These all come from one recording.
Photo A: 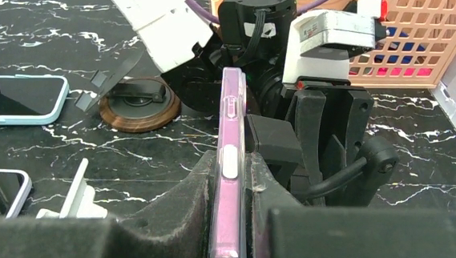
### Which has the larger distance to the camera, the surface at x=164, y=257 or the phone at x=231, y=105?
The phone at x=231, y=105, by depth.

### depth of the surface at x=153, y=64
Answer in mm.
I'd estimate 480 millimeters.

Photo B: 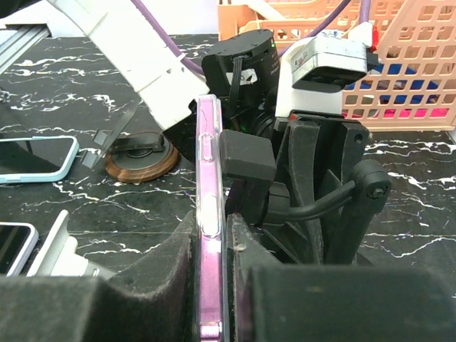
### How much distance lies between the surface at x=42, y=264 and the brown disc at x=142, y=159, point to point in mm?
Around 199 millimeters.

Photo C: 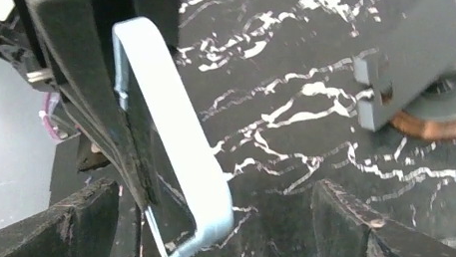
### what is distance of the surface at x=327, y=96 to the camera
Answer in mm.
Looks like 373 millimeters.

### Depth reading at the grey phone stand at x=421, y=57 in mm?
That's 285 millimeters.

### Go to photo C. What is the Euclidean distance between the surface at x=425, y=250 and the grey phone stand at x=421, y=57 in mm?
Straight line: 233 millimeters.

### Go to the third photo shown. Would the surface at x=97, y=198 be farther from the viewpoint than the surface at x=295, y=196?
no

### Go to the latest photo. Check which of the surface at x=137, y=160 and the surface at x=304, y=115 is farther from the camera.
The surface at x=304, y=115 sits farther back.

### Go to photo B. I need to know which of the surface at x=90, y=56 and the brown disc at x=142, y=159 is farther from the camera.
Looks like the surface at x=90, y=56.

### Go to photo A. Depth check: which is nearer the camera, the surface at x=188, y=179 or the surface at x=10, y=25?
Closer: the surface at x=188, y=179

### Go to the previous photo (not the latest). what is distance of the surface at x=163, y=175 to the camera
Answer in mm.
395 millimeters or so.

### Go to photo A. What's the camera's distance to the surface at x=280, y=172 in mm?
Estimated at 203 millimeters.

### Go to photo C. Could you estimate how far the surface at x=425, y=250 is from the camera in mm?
82 millimeters.

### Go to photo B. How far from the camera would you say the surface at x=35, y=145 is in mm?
Looks like 428 millimeters.

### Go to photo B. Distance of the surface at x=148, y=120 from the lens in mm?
480 millimeters from the camera.

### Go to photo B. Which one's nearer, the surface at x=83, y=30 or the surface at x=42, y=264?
The surface at x=42, y=264 is closer.

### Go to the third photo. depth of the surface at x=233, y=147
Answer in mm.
Approximately 397 millimeters.

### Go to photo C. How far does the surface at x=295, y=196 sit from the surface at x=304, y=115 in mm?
Estimated: 75 millimeters.

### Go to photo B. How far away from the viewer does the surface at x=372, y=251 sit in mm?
Approximately 311 millimeters.

